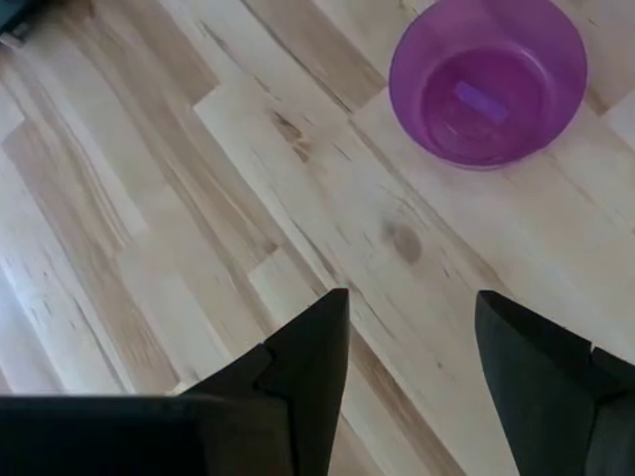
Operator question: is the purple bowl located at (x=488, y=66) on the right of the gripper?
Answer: Yes.
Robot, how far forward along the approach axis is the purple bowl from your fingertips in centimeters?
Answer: The remaining forward travel before the fingers are even with the purple bowl is 23.4cm.
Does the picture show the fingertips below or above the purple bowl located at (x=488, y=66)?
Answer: In the picture, the fingertips are below the purple bowl located at (x=488, y=66).
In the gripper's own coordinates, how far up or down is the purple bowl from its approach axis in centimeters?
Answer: In the gripper's frame, the purple bowl sits relative to its pointing line, up or down, at 7.0cm up.
